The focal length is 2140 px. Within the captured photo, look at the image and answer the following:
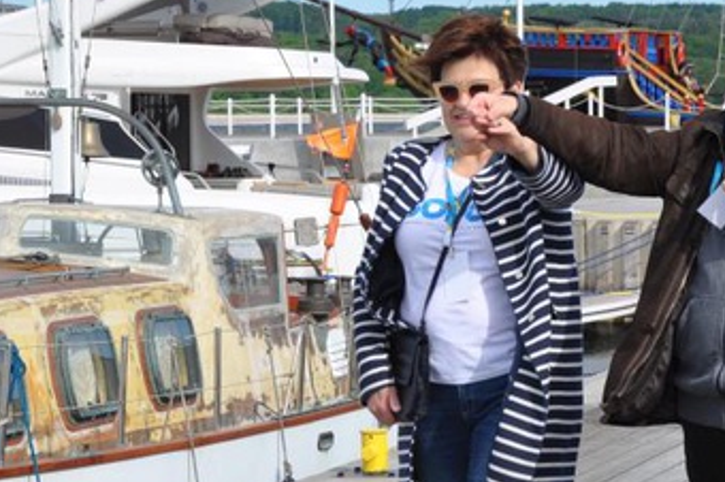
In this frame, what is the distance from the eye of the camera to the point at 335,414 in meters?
13.5

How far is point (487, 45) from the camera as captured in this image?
4932 millimetres

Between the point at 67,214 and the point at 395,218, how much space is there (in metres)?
7.93

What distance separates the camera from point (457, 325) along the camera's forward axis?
204 inches

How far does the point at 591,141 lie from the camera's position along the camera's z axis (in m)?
4.88

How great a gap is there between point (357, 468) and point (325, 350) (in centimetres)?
415

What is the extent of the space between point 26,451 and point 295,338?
10.6 ft

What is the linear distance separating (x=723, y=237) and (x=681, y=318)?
21cm

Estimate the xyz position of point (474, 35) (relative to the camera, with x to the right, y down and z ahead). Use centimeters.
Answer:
(26, -47, 492)

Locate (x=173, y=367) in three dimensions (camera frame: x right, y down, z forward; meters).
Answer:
(-1.04, 0.70, 11.93)

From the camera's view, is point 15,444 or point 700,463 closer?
point 700,463

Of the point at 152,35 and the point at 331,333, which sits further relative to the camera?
the point at 152,35

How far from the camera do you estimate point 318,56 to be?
2557 centimetres

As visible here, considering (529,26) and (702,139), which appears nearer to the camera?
(702,139)

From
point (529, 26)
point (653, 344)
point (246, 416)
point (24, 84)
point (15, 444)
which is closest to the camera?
point (653, 344)

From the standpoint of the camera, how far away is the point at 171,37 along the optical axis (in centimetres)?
2750

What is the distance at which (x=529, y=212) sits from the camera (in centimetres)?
510

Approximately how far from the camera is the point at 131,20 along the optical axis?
2783 cm

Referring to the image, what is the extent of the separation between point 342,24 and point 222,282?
34232mm

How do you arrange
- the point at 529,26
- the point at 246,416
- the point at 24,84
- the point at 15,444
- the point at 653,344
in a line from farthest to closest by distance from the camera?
the point at 529,26 → the point at 24,84 → the point at 246,416 → the point at 15,444 → the point at 653,344

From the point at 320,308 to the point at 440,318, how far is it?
8.79 meters

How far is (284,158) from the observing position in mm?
35212

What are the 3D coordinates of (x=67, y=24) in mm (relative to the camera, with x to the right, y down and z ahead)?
(-2157, -1581, 15920)
